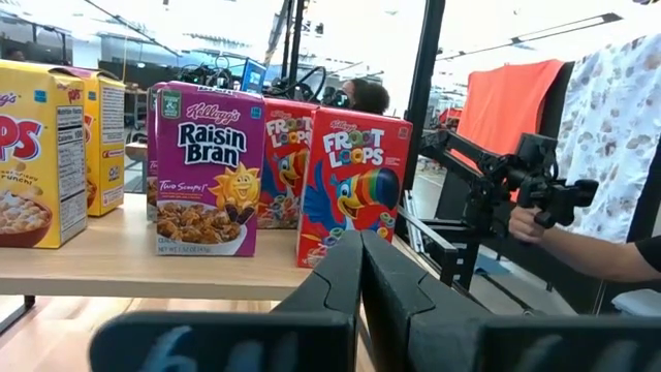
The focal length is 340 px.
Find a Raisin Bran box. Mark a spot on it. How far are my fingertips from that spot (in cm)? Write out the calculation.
Where the fingertips would meet: pixel (363, 247), depth ≈ 11.0 cm
Raisin Bran box: pixel (202, 169), depth ≈ 24.9 cm
Ahead = object depth - fingertip depth = 24.9 - 11.0 = 13.9 cm
Right of the fingertips ≈ -10.7 cm
Down from the fingertips ≈ -3.3 cm
Distance = sqrt(ahead^2 + right^2 + down^2) = sqrt(13.9^2 + (-10.7)^2 + (-3.3)^2) = 17.8 cm
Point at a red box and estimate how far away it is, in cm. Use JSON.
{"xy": [351, 186], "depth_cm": 25.7}
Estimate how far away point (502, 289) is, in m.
2.967
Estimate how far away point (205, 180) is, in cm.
25.1
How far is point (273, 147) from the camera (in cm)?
32.6
